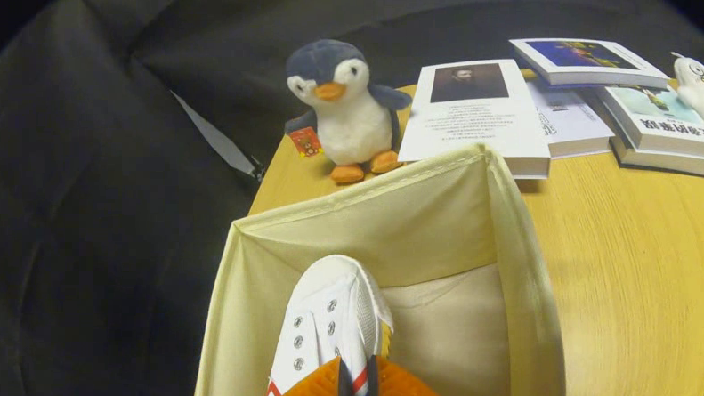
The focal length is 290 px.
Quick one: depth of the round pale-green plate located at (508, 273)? The camera can't see the round pale-green plate from here.
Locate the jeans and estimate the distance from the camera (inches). I can't find the jeans in this picture.
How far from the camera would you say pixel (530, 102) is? Looking through the camera, pixel (530, 102) is about 12.0 inches away.
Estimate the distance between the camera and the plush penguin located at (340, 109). The distance from the camera to the plush penguin located at (340, 109) is 14.8 inches.
